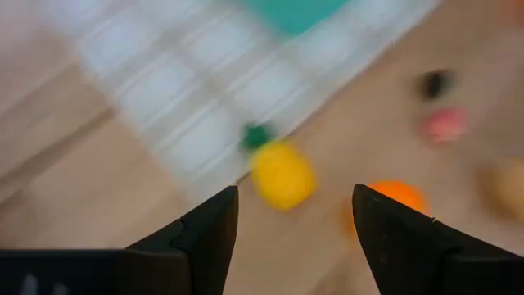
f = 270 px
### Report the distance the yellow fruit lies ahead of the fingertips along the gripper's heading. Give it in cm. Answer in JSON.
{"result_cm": 8.4}

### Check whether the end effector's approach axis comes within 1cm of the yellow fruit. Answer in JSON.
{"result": false}

